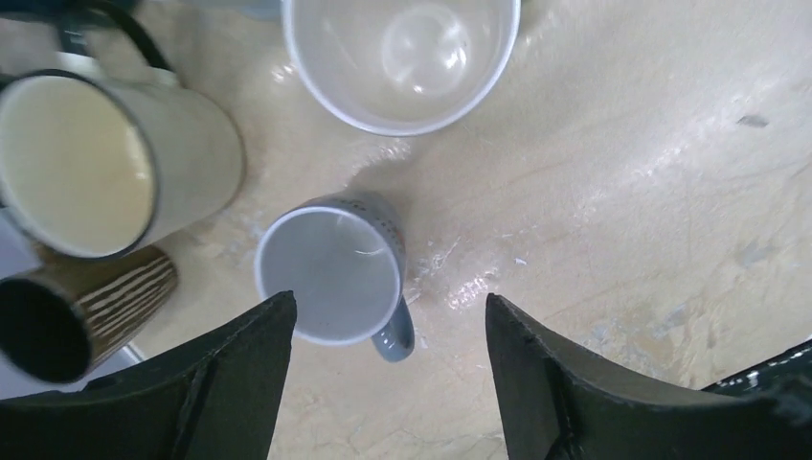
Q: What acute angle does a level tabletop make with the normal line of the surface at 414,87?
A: 90°
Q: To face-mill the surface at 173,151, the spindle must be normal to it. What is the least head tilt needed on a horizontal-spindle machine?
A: 4°
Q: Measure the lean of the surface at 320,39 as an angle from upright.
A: 13°
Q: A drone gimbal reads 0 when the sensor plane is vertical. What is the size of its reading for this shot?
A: 72°
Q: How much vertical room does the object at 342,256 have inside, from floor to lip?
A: 8.8 cm
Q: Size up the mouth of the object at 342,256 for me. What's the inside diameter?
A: 6.3 cm
